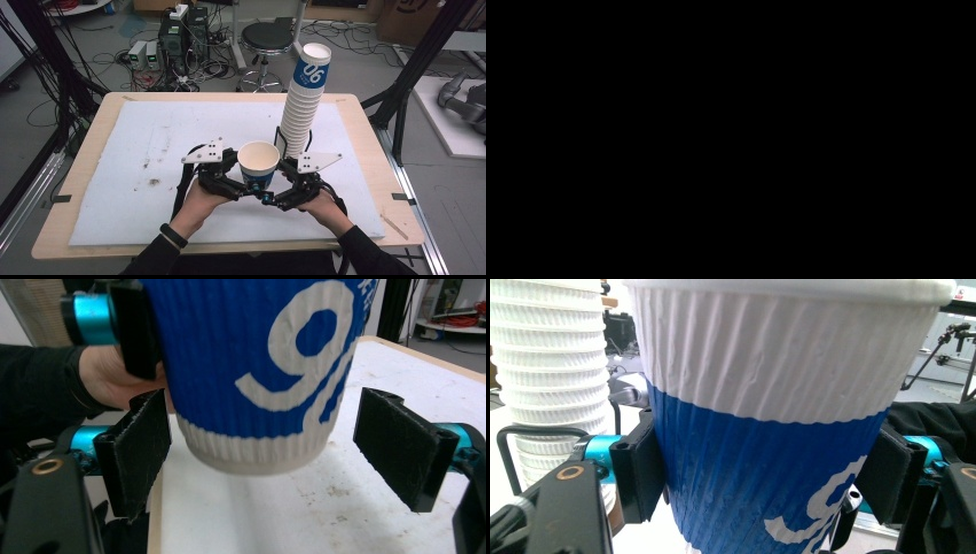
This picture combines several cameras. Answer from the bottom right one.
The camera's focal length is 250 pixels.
What's the depth to point (x=621, y=536)? [cm] 26 centimetres
What is the Euclidean distance between point (x=547, y=381) and point (x=723, y=463)? [cm] 18 centimetres
How far from the camera would you say point (x=931, y=523) is? [cm] 7 centimetres
Where along the depth axis is point (x=799, y=509), counting from the camera? [cm] 7 centimetres
what is distance of point (x=911, y=520) to the camera
[cm] 8 centimetres
What's the distance to point (x=723, y=463) from the camera position? [cm] 6 centimetres
